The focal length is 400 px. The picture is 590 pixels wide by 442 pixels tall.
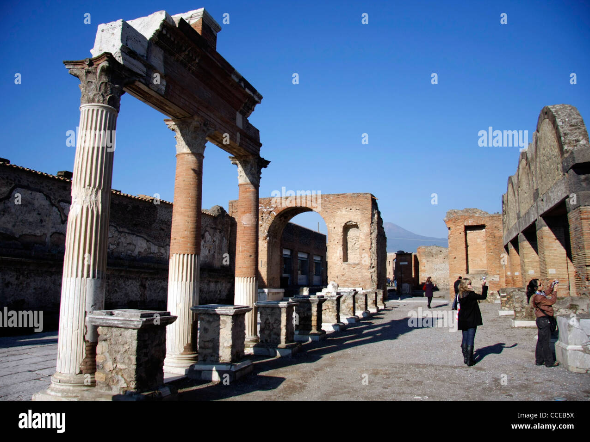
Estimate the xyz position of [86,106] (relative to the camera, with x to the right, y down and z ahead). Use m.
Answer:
(-2.43, -1.33, 4.66)

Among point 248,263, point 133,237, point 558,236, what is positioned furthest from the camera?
point 133,237

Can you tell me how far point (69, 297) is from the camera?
13.9 ft

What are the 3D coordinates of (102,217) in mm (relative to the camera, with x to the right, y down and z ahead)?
(-2212, -45, 4612)

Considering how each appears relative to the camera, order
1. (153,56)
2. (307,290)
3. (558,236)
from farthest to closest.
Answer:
(307,290), (558,236), (153,56)

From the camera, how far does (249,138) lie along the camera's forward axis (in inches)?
328

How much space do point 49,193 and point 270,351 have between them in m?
7.44

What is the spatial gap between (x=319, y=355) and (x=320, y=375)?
5.17ft

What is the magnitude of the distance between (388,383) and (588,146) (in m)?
7.06

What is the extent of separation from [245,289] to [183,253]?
2070 millimetres

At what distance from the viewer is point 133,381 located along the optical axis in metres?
3.86

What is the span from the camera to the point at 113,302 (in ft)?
38.5

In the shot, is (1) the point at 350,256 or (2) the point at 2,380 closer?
(2) the point at 2,380

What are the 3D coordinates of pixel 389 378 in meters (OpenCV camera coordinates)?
(1.32, 2.20, 5.57)

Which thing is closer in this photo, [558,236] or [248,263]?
[248,263]

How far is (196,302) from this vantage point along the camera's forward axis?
20.6 feet

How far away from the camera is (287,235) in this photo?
25.5 m

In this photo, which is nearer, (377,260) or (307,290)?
(307,290)

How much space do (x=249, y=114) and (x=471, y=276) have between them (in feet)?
54.5

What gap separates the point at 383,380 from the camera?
17.9 ft

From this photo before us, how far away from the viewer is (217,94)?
7.25 m

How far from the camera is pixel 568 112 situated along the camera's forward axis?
939 centimetres
